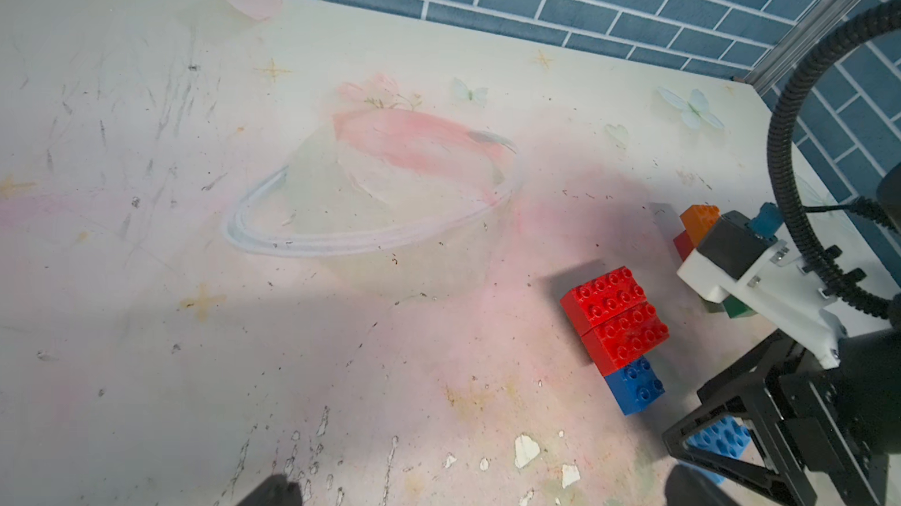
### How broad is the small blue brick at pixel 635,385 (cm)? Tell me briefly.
Somewhere near 3.5 cm.

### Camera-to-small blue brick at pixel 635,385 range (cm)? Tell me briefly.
Close to 29.1 cm.

